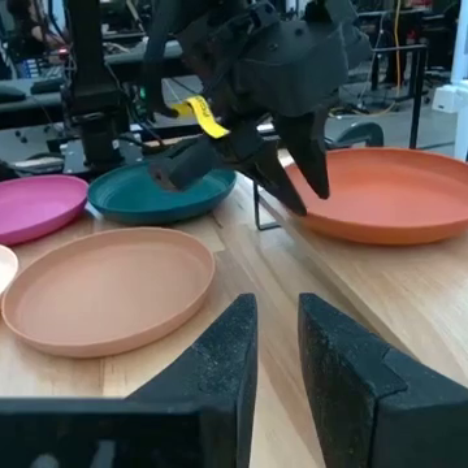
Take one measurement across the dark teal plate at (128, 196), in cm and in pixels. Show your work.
True size ≈ 18.9 cm
Edges: (89, 193), (229, 193)
Size in pixels = 229 − 89 = 140 px
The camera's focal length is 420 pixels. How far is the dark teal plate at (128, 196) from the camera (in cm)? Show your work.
Depth = focal length × true size / size in pixels = 420 × 18.9 / 140 = 56.7 cm
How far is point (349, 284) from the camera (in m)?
0.303
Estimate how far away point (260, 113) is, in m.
0.288
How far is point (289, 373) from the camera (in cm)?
29.2
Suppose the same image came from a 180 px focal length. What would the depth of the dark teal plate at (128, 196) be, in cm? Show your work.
Depth = focal length × true size / size in pixels = 180 × 18.9 / 140 = 24.3 cm
